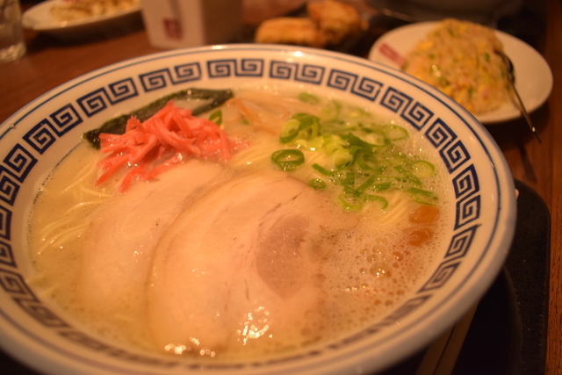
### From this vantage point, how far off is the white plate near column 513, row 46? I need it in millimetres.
411 mm.

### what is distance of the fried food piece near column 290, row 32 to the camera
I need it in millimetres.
419 mm or so.

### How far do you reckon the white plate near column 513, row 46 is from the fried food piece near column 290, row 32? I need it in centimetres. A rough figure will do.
My estimate is 19 cm.

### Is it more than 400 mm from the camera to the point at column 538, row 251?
nope

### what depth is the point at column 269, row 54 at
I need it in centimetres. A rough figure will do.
About 32 cm from the camera.

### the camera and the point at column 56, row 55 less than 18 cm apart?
nope

